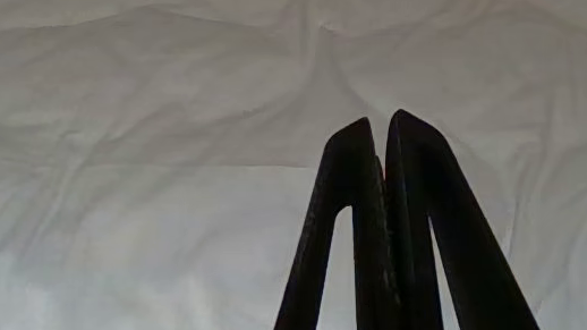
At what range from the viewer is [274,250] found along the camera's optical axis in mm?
435

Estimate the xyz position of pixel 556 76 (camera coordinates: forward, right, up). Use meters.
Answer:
(0.547, 0.199, 0.066)

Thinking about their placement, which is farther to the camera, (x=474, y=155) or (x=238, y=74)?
(x=238, y=74)

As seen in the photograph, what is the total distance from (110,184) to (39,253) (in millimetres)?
63

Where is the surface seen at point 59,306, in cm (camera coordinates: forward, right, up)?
(43.3, -13.6, -8.3)

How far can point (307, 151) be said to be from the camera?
48.8 cm

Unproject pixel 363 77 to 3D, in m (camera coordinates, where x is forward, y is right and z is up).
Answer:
(0.555, 0.053, 0.065)

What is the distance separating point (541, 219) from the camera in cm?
44.9

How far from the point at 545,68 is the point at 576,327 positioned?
22.4 cm

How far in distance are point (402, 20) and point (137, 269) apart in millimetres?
310

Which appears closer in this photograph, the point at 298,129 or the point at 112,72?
the point at 298,129

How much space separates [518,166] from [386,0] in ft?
0.725

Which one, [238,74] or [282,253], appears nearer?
[282,253]

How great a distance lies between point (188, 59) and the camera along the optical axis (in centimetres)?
58.2

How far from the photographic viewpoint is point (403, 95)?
536mm

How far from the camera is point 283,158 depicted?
488 millimetres

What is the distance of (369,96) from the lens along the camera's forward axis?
1.754ft

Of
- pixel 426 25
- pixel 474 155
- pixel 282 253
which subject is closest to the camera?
pixel 282 253

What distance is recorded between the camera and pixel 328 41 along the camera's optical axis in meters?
0.594

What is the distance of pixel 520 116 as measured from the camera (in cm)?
51.6

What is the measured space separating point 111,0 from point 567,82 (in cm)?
39.0

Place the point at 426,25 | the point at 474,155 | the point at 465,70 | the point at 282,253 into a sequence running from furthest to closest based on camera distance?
1. the point at 426,25
2. the point at 465,70
3. the point at 474,155
4. the point at 282,253

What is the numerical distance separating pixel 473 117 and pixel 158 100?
0.747ft
